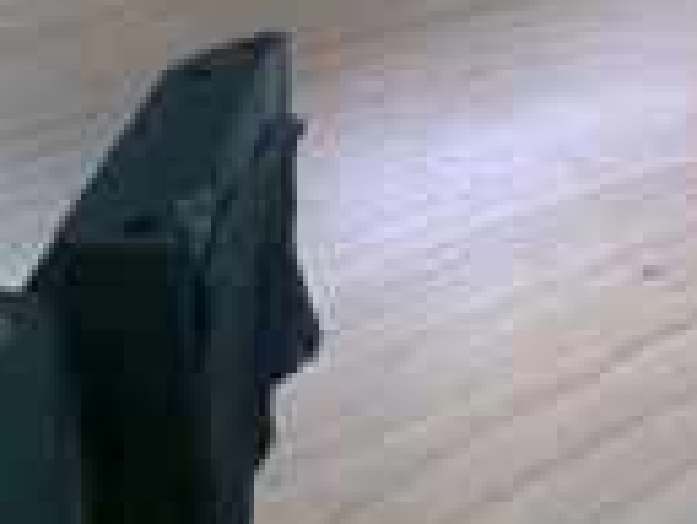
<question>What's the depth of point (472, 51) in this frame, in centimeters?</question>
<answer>18.4cm</answer>
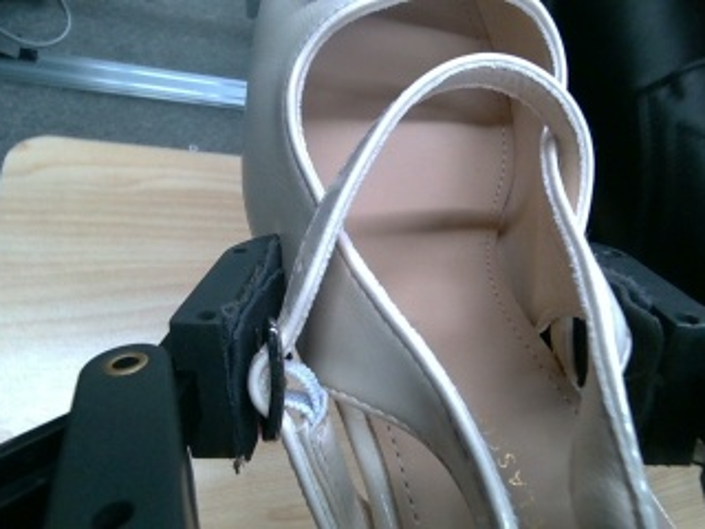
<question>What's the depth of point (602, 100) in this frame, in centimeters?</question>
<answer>18.8cm</answer>
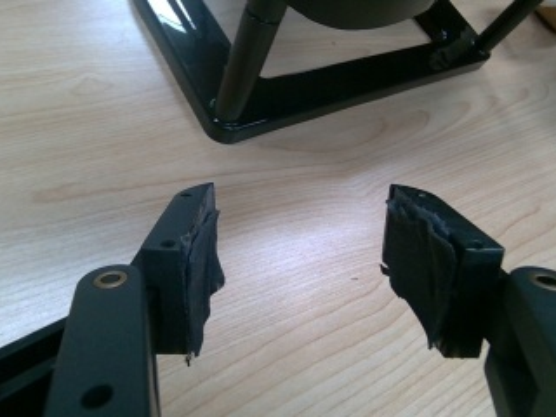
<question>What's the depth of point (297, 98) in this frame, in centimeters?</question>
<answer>22.9cm</answer>
